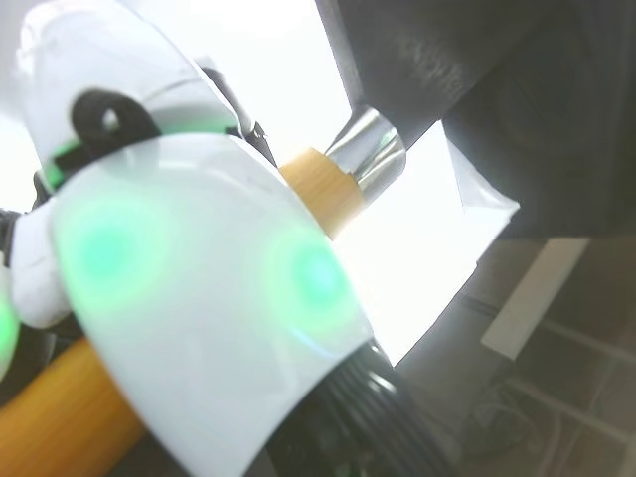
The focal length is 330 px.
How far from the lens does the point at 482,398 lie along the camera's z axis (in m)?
2.042

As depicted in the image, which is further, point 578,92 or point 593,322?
point 593,322

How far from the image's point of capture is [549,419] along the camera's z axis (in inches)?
71.49

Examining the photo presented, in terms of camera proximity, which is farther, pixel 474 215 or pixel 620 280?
pixel 620 280

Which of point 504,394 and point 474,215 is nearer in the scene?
point 474,215

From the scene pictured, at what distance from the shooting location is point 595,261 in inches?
80.80

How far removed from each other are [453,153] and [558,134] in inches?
8.75

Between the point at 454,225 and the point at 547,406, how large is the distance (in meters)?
1.793

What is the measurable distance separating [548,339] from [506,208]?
1.722 m

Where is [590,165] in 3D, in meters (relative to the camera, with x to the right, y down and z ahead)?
(0.546, -0.215, 0.671)

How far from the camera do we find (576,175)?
688 mm

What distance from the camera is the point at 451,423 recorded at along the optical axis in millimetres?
2073

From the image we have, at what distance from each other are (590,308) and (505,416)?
2.740 feet

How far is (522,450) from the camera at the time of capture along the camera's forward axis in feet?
5.981

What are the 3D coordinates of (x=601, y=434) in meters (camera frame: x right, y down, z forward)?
(1.409, 0.867, 1.662)

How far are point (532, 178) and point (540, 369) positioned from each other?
1.715 metres

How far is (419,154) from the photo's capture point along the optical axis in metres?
0.526

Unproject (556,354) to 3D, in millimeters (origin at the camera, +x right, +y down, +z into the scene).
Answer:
(1353, 518, 1932)

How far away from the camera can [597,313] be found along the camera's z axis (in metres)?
1.912

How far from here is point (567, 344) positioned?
6.295ft

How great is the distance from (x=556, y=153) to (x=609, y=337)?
1.757 m
